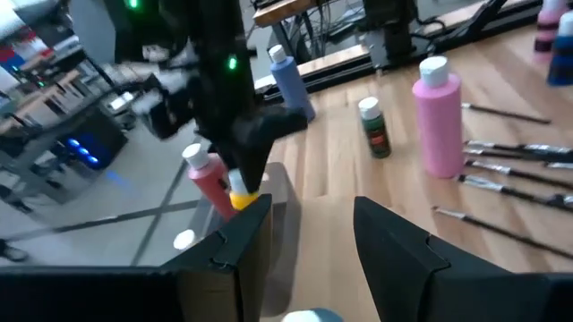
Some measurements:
What about the white cap at x=434, y=68, within 40 centimeters of the jaw tips?
a) Yes
b) No
a

